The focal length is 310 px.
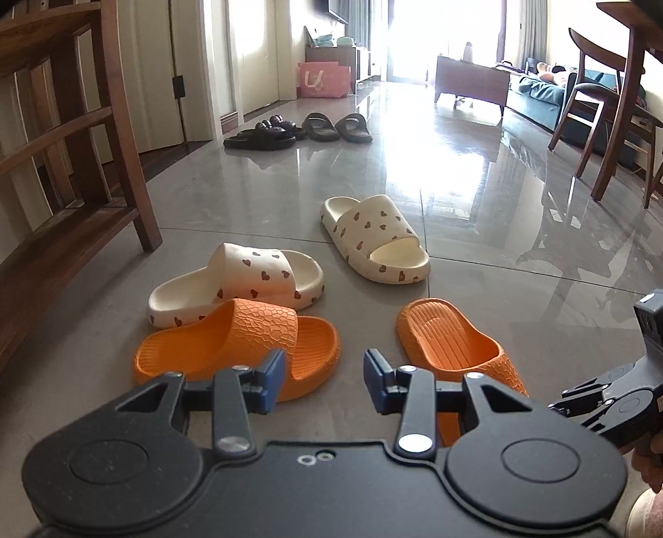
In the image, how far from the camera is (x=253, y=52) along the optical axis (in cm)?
137.8

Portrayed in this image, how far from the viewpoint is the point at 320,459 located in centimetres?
5.5

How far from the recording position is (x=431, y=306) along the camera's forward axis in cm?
37.4

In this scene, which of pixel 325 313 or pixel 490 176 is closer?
pixel 325 313

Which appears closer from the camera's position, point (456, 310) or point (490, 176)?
point (456, 310)

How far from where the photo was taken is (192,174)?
0.794 metres

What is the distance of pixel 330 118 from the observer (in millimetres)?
1331

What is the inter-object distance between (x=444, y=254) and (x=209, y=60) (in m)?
1.123

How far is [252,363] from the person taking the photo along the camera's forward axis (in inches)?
11.20

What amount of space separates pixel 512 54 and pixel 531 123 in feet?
6.894

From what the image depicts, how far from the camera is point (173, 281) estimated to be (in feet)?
1.305

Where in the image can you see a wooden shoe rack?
(62, 165)

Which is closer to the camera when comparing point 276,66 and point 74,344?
point 74,344

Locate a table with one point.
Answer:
[624, 103]

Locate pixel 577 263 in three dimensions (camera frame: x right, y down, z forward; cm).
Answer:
(51.8, -4.0, 48.6)

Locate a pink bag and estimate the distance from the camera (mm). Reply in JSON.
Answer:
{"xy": [323, 80], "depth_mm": 1803}

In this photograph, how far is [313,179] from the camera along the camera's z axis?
72.6 cm

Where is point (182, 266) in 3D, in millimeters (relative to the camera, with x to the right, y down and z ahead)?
(-244, -28, 474)

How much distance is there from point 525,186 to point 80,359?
3.709ft

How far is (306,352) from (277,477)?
0.284 m
